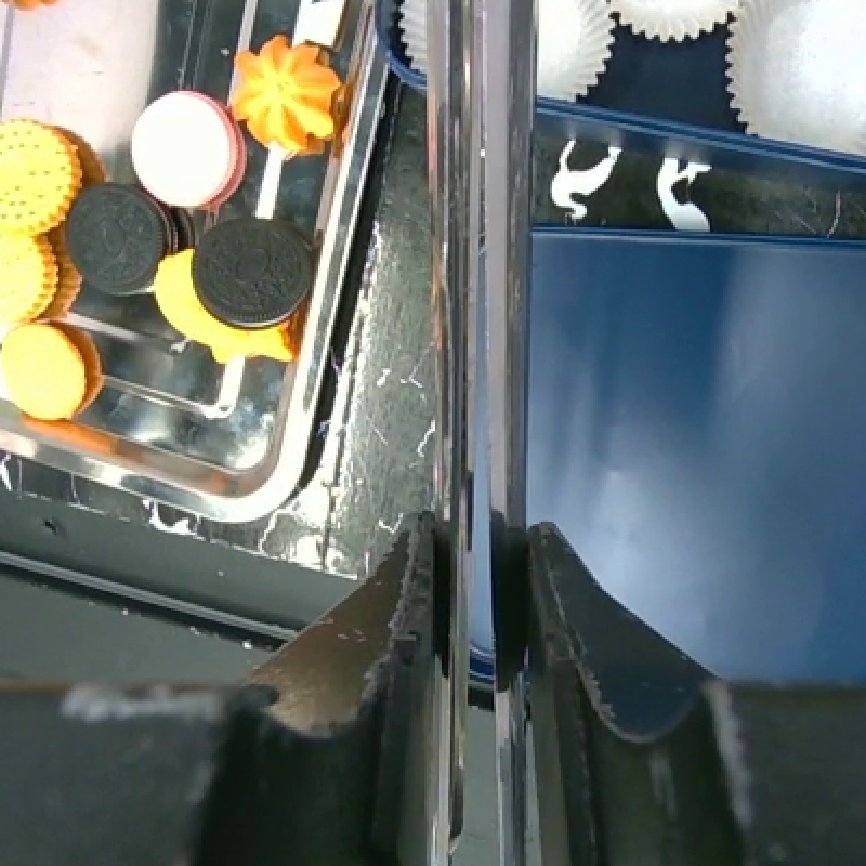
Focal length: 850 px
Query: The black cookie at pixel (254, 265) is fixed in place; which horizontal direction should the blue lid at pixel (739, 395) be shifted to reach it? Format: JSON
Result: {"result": "left"}
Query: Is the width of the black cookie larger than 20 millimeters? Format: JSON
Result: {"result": true}
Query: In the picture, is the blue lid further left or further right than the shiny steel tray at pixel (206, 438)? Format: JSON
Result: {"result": "right"}
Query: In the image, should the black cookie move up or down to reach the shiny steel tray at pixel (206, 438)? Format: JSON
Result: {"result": "down"}
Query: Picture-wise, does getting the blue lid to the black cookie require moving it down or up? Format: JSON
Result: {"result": "up"}
